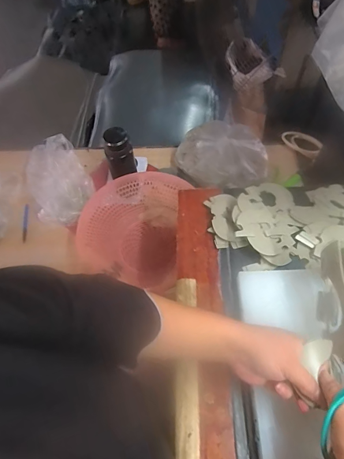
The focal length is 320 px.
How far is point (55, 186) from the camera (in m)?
0.90
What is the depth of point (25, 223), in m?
0.92
